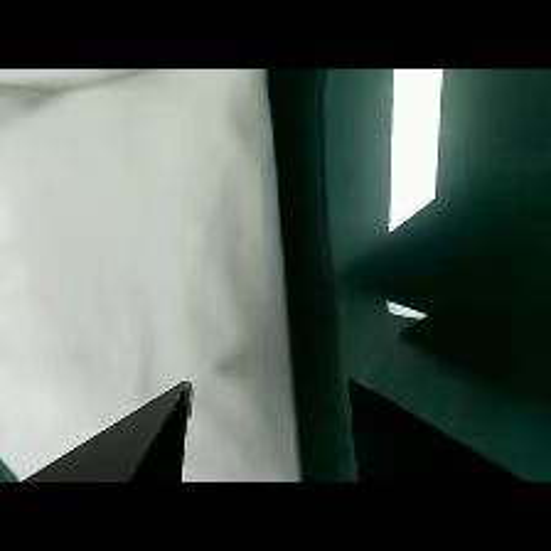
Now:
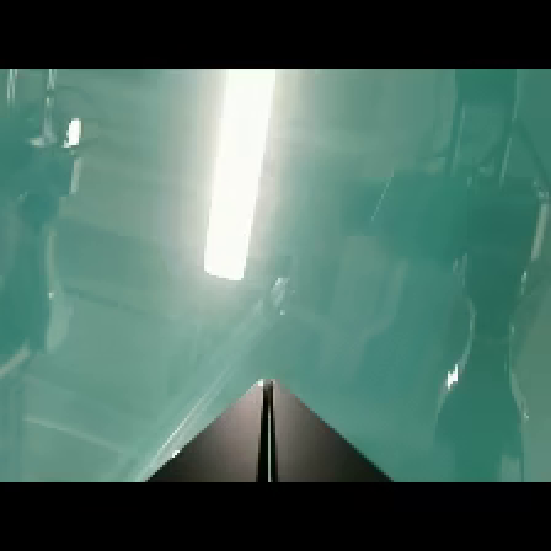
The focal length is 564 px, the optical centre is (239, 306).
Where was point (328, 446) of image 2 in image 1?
on the gripper
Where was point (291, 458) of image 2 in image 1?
on the gripper
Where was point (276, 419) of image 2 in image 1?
on the gripper
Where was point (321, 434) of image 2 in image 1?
on the gripper
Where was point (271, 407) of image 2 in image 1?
on the gripper
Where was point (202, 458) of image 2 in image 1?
on the gripper
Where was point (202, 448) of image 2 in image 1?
on the gripper
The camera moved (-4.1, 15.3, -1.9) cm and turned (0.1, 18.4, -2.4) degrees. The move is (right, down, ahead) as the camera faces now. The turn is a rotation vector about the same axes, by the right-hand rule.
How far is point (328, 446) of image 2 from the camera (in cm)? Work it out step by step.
In image 1: it moves with the camera, so can't triangulate
Depth: about 12.1 cm
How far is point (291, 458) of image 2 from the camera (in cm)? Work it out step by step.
In image 1: it moves with the camera, so can't triangulate
Depth: about 11.9 cm
